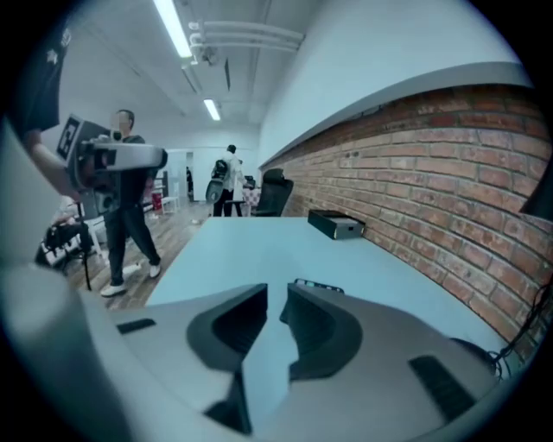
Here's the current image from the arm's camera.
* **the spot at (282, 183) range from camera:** 129.8 cm
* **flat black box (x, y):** (337, 224)
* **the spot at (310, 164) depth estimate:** 113.2 cm
